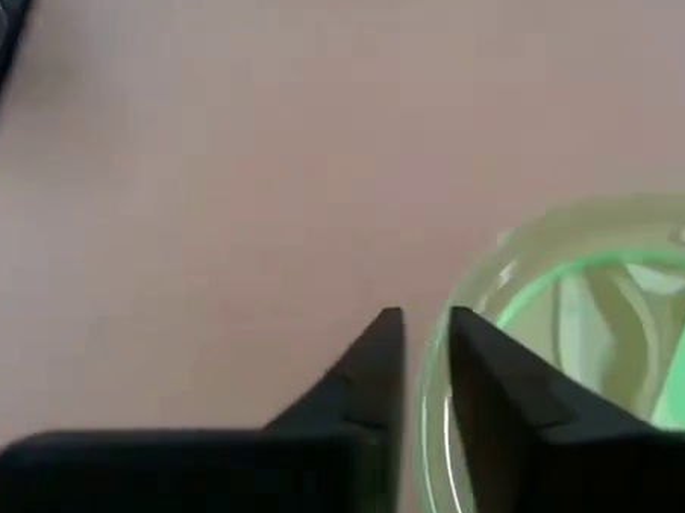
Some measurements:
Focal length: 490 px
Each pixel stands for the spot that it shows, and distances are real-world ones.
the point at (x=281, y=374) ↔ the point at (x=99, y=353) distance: 61 millimetres
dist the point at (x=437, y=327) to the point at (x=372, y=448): 119 millimetres
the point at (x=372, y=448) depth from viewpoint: 46 millimetres
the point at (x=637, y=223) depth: 161 millimetres
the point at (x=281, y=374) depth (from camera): 161 millimetres
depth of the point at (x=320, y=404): 65 millimetres
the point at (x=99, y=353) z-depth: 168 millimetres
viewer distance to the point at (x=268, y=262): 174 millimetres
